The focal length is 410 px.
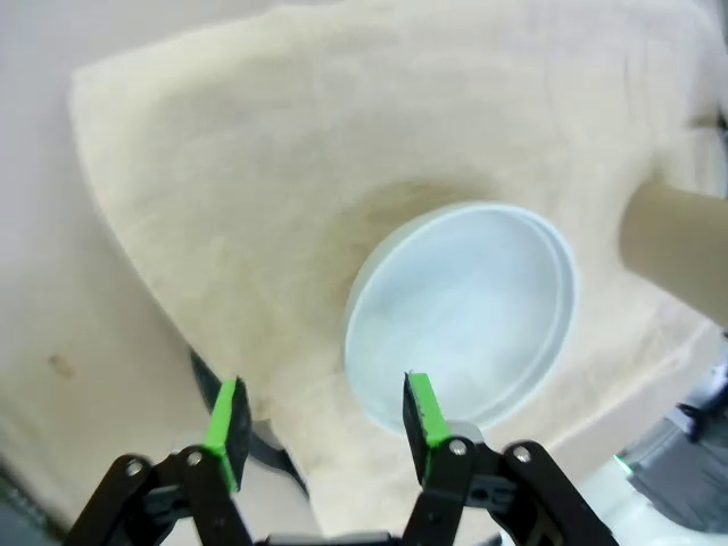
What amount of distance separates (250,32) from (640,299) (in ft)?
1.05

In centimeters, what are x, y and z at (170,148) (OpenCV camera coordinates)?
(-7.2, -5.2, 14.4)

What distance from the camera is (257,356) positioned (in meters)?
0.18

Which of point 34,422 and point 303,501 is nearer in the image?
point 34,422

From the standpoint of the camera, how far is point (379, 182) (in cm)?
18.2

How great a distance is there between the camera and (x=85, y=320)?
179mm

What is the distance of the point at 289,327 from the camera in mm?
191

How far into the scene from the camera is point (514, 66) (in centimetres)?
17.4

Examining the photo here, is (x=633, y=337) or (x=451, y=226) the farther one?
(x=633, y=337)

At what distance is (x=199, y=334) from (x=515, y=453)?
0.13 meters

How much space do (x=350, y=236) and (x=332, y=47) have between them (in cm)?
8.4

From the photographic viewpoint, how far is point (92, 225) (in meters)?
0.17

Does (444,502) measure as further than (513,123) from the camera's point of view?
No

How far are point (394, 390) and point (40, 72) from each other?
22.5cm

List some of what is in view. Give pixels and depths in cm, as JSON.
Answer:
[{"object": "bowl", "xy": [461, 313], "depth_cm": 19.7}]

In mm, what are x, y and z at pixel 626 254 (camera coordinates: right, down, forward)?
(187, -19, 242)

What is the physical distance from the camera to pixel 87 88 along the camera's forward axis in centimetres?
14.0

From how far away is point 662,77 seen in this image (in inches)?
7.91
